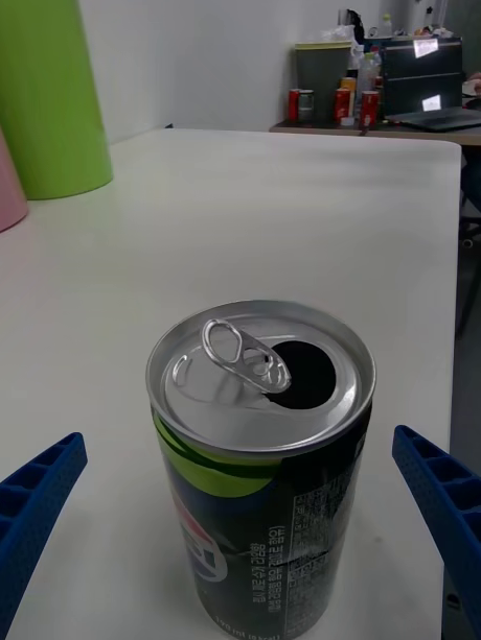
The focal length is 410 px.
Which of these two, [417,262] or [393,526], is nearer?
[393,526]

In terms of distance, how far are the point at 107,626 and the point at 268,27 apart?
147.3 cm

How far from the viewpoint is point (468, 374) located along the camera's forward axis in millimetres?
1355

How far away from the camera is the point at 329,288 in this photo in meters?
0.32

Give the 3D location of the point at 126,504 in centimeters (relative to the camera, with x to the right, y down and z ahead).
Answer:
(-5.0, 8.1, 17.7)

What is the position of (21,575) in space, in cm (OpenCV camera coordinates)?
(-5.4, 6.3, 10.0)

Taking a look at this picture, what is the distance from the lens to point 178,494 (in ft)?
0.32

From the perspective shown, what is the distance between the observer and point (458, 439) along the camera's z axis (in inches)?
45.10

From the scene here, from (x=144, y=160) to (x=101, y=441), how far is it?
22.42 inches

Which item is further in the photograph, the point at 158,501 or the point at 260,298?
the point at 260,298

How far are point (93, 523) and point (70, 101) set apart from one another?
0.48m

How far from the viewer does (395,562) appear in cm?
15.2

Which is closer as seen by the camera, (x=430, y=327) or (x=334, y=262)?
(x=430, y=327)

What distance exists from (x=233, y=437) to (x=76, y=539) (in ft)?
0.41

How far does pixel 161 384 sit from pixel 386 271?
0.926ft

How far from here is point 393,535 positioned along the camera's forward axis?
16.1 centimetres

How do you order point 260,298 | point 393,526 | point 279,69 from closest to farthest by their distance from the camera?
point 393,526
point 260,298
point 279,69

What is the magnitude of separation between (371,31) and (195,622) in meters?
2.80

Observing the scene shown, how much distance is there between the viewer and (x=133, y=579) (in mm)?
152

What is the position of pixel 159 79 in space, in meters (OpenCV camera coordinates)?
(-0.167, -0.495, 0.848)

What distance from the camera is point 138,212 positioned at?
47.1 centimetres

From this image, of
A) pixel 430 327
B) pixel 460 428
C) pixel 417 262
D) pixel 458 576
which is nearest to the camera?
pixel 458 576

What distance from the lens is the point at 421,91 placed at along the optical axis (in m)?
1.50
